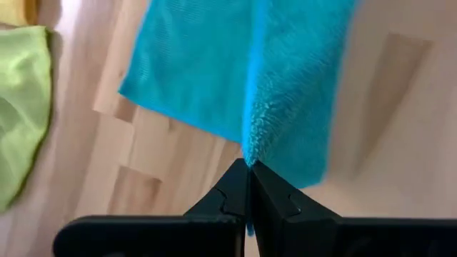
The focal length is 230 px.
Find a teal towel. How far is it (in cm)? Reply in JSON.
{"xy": [235, 63], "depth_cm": 19.8}
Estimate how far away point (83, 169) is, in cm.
22.5
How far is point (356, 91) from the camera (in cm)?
18.7
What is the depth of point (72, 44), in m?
0.23
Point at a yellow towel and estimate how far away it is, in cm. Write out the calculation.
Position in the image: (24, 51)
Opposite edges: (25, 27), (25, 178)
Span in the image = 178 - 27 = 151 px
Actual span ≈ 15.0 cm
Distance from the camera = focal length × actual span / span in the image = 230 × 15.0 / 151 = 22.8 cm
